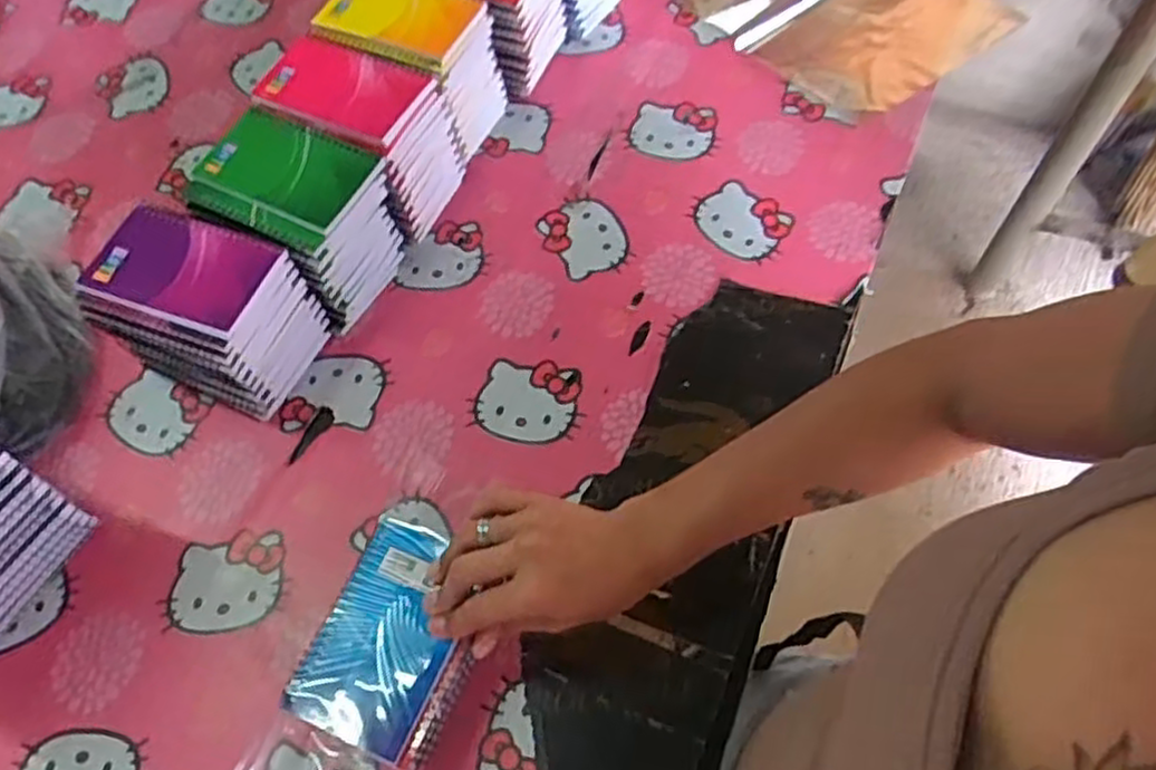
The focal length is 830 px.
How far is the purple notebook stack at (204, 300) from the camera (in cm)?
64.0
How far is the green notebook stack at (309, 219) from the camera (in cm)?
68.4
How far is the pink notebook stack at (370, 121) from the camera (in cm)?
72.3
